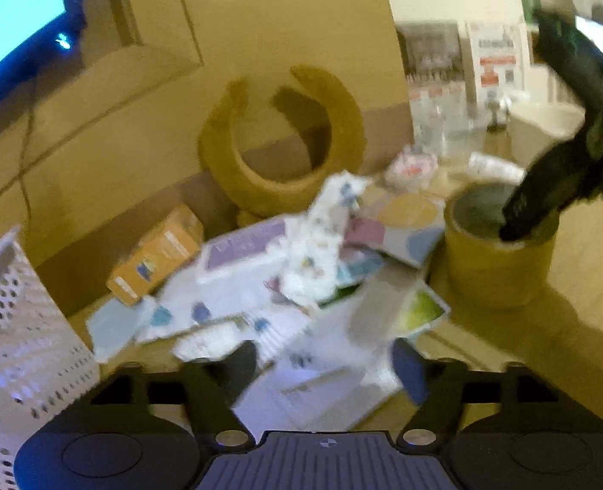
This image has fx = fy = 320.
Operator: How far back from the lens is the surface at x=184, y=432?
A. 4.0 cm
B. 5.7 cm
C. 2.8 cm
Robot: B
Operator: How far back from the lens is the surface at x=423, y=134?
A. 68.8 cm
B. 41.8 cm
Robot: B
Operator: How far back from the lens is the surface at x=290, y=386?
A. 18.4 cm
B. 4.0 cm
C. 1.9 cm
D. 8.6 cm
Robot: A
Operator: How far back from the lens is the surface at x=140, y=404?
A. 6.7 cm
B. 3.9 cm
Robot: A
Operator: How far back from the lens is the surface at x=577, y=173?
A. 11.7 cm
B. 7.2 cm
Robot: A
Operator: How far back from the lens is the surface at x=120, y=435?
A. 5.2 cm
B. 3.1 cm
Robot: A
